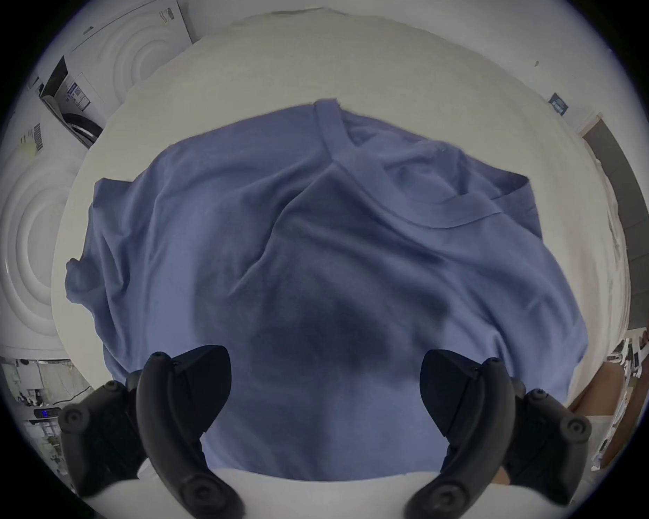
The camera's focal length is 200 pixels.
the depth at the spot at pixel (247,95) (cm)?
That's 15.1 centimeters.

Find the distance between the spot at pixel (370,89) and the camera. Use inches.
Maybe 6.0 inches.

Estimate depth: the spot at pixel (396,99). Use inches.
Maybe 5.9 inches.

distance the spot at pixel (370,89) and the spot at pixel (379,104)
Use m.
roughly 0.031 meters

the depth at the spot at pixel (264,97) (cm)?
Roughly 15.0 centimeters.

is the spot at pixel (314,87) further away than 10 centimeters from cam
yes

